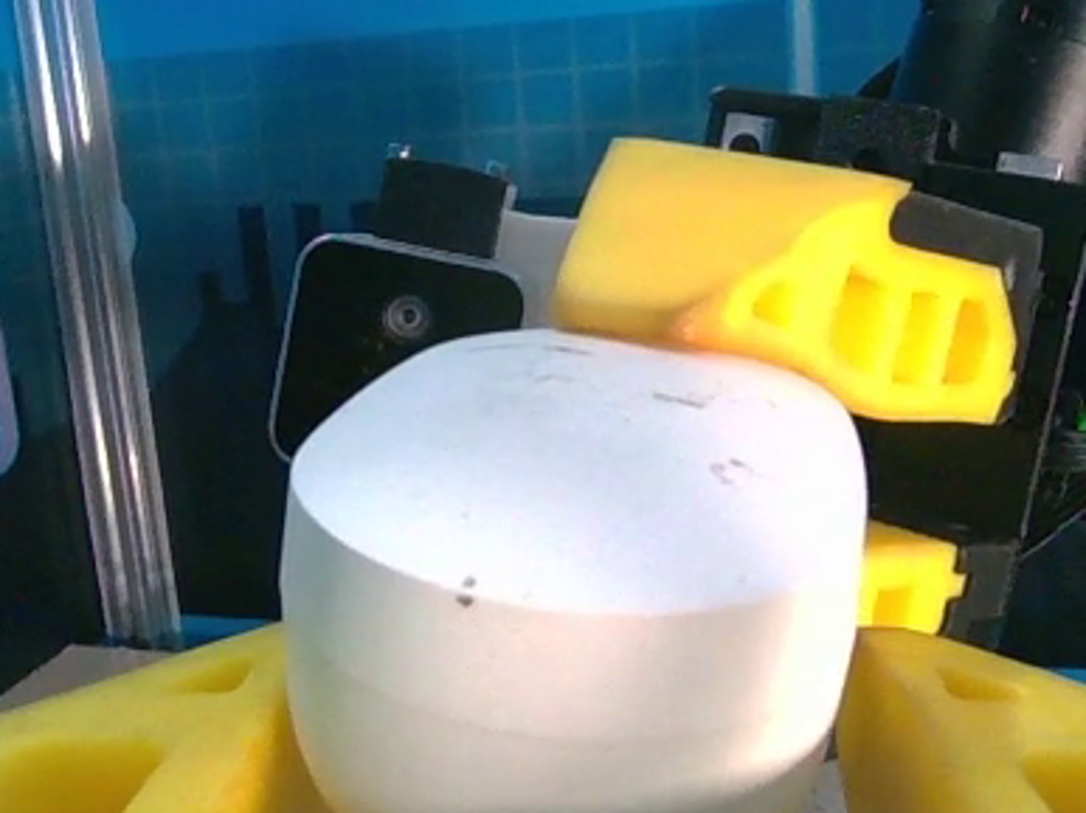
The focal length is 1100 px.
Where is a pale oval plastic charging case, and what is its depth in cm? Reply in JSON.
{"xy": [569, 580], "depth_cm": 6.4}
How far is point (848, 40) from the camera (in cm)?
63.5
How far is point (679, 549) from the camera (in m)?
0.07
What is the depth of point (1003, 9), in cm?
22.4
